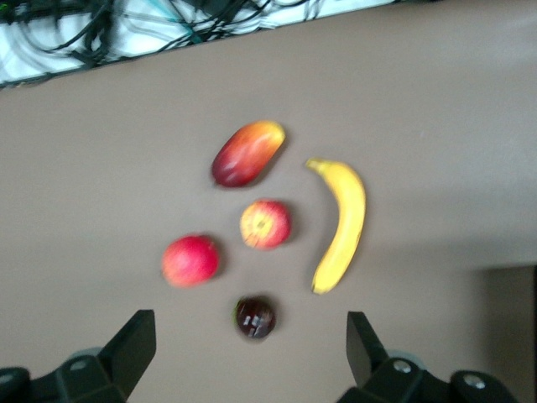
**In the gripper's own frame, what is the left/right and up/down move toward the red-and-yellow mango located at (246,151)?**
2.4 centimeters to the left, 11.0 centimeters up

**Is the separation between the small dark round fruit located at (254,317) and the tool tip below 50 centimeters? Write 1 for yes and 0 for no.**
1

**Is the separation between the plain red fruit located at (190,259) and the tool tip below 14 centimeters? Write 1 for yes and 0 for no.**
0

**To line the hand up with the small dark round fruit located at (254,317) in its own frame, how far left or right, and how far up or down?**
1.3 centimeters to the left, 11.8 centimeters down

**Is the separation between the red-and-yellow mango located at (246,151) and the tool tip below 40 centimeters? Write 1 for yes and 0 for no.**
1

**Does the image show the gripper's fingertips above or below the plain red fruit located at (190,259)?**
below

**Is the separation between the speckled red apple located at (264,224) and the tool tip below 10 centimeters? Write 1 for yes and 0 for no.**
0

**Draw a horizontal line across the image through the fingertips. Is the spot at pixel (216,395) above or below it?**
below

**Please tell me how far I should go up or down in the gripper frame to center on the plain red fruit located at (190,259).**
3.9 centimeters down

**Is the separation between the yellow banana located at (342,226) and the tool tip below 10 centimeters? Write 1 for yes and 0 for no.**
0

